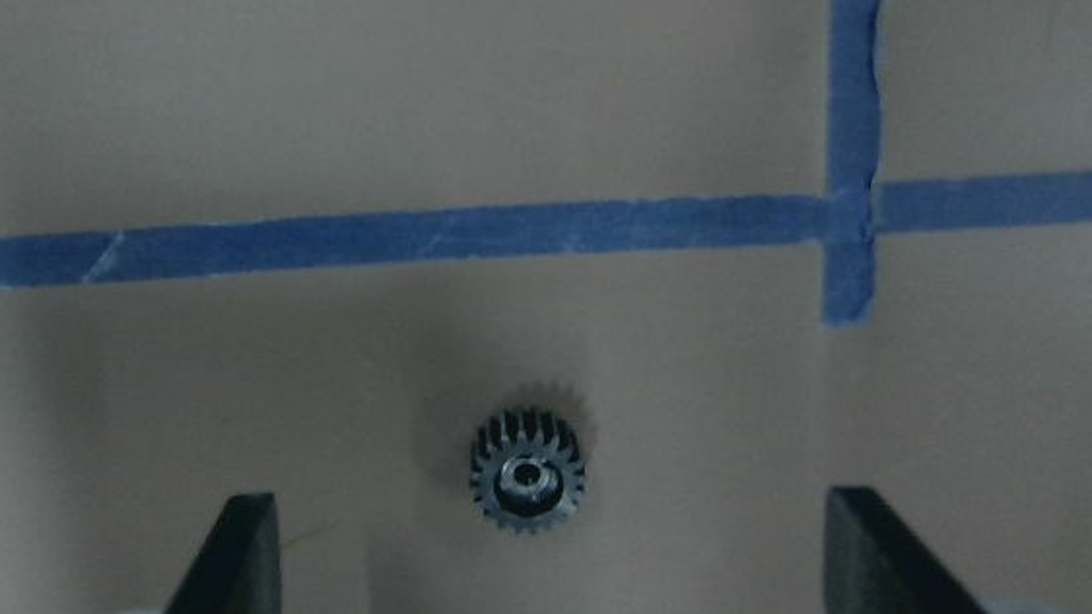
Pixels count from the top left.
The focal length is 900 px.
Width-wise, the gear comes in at 2.1 centimeters.
